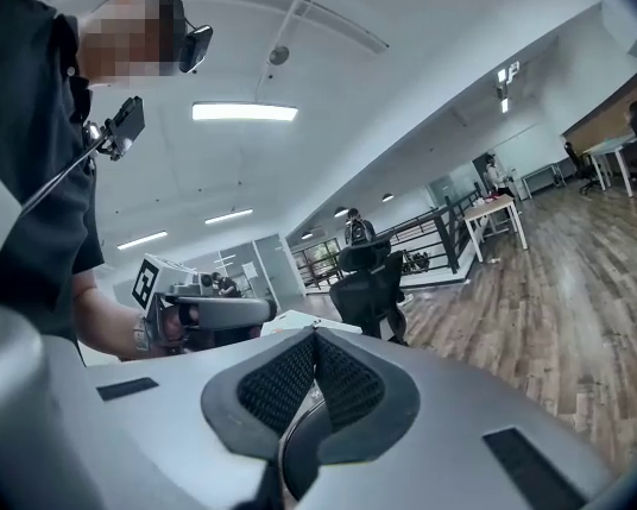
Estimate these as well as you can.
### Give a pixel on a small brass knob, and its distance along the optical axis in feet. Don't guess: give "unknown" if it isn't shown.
unknown

